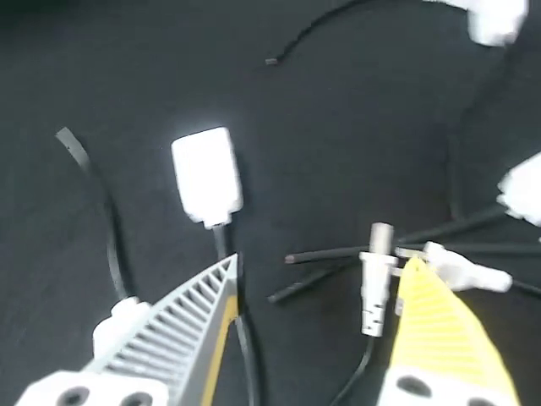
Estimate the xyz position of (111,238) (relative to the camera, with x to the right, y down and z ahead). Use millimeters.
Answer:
(-85, 22, 219)

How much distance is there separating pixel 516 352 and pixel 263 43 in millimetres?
237

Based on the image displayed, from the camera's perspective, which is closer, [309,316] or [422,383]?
[422,383]

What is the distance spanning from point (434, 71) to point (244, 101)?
124 mm

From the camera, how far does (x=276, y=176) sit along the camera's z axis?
22.8cm

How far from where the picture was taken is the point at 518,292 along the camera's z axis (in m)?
0.188

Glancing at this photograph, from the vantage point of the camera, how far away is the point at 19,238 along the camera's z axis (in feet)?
0.741

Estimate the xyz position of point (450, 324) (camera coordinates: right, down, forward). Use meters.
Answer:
(0.044, 0.029, 0.091)

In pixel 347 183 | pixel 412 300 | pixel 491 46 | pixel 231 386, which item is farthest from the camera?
pixel 491 46

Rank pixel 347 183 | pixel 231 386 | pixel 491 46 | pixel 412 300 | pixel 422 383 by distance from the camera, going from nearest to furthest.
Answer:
pixel 422 383 < pixel 412 300 < pixel 231 386 < pixel 347 183 < pixel 491 46

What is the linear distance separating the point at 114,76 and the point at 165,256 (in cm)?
14.4

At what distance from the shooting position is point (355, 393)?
0.176 meters

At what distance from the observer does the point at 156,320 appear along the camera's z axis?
95 mm

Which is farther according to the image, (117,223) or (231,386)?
(117,223)

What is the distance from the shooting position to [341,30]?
0.273 meters

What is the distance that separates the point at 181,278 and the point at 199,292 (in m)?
0.101

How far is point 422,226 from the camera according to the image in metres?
0.207

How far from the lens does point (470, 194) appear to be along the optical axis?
0.695ft

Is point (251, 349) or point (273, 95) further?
point (273, 95)

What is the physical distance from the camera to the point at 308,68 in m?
0.261

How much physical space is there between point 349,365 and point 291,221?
7.8cm

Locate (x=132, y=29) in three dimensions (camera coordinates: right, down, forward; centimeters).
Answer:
(-9.9, -12.9, 29.5)

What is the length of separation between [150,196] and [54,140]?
83 millimetres
